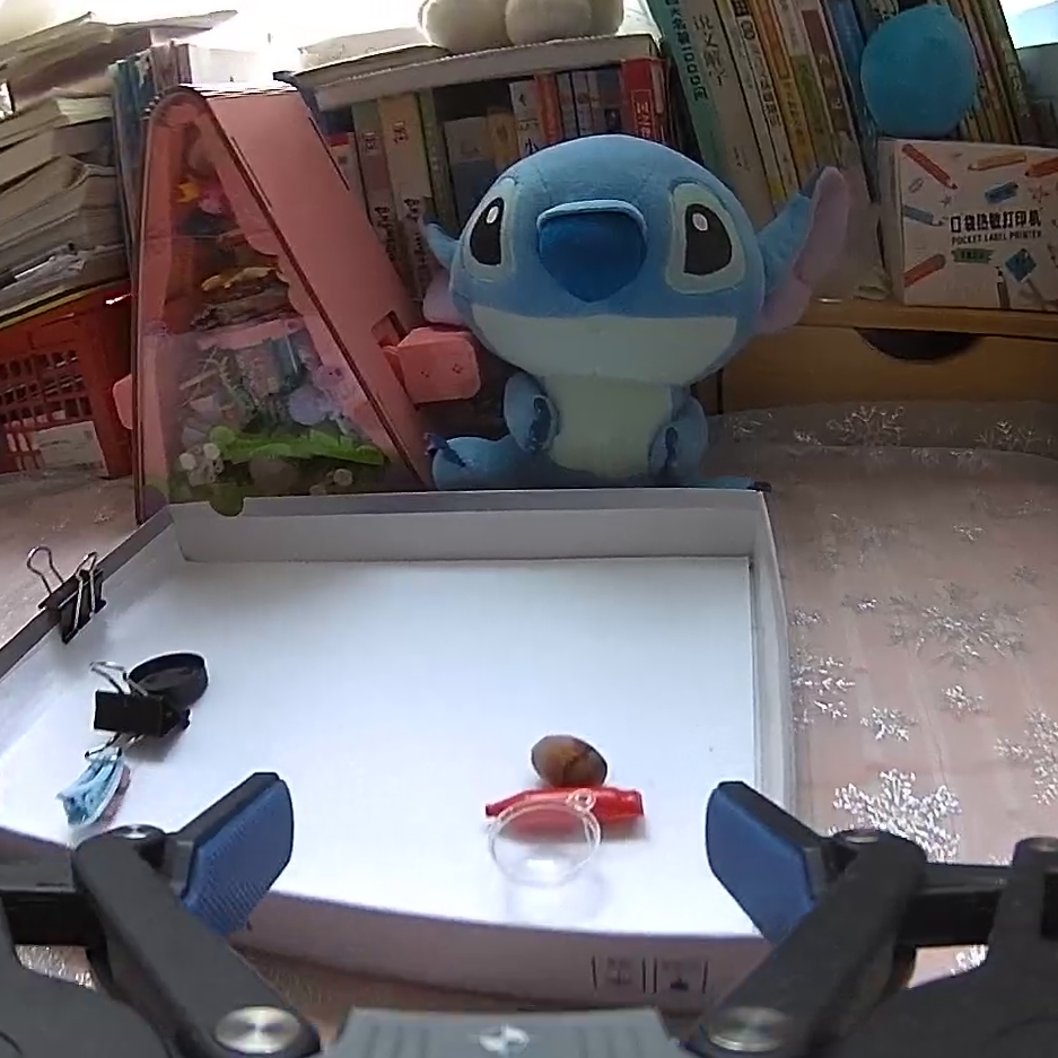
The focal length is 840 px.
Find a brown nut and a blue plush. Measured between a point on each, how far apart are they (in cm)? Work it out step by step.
Brown nut: pixel (564, 761), depth ≈ 25.1 cm
Blue plush: pixel (608, 267), depth ≈ 33.8 cm
Gap across the image ≈ 19.0 cm
Depth gap = 33.8 − 25.1 = 8.7 cm
Straight-line distance = √(gap across the image² + depth gap²) = √(19.0² + 8.7²) = 20.9 cm
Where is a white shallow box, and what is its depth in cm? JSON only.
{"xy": [388, 648], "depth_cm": 34.0}
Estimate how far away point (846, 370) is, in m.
0.440
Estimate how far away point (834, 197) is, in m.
0.384
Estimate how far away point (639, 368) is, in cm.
37.0
